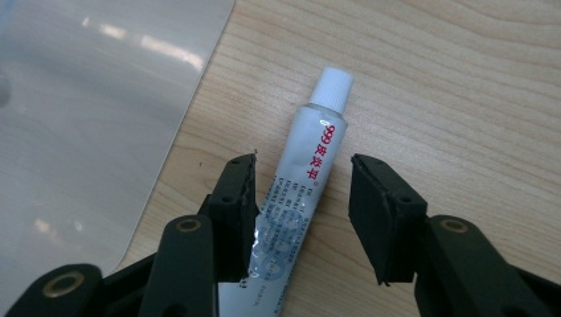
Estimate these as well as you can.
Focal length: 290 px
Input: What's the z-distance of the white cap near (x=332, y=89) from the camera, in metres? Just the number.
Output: 0.11
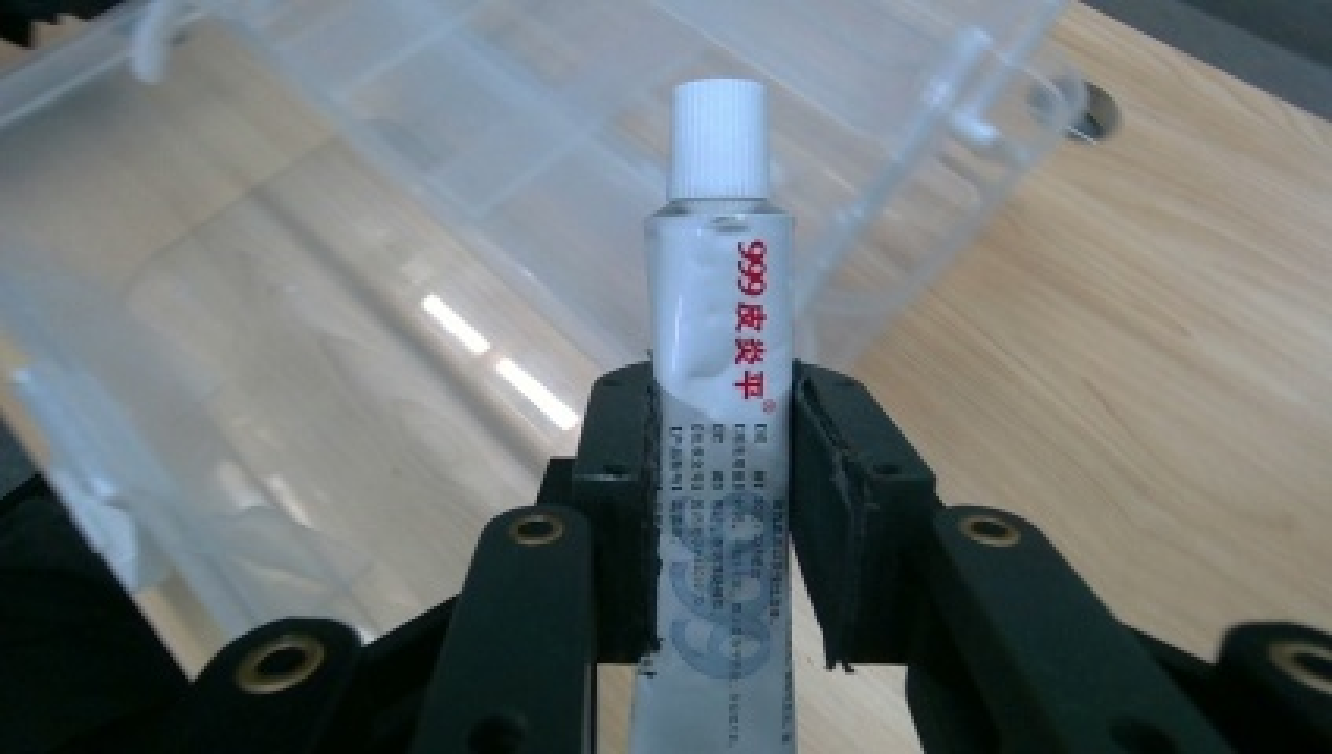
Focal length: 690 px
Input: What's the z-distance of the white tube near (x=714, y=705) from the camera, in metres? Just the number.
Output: 0.09
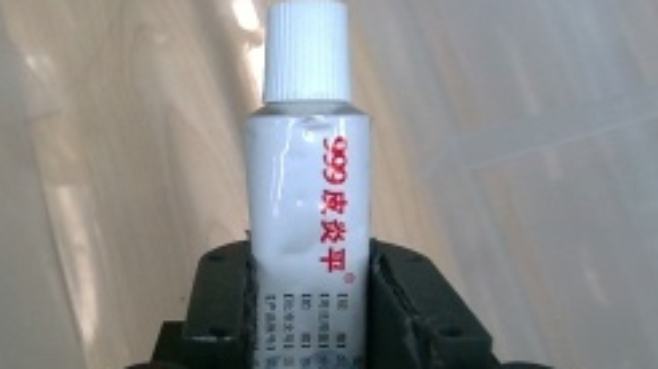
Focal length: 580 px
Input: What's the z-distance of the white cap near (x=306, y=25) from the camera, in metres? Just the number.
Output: 0.09
